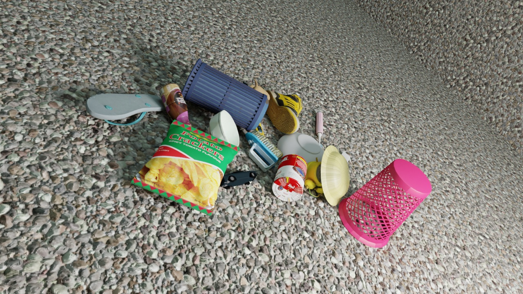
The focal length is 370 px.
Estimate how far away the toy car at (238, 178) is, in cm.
101.3
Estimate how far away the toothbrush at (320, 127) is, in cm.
141.2
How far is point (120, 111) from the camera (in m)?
0.99
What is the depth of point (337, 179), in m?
1.12
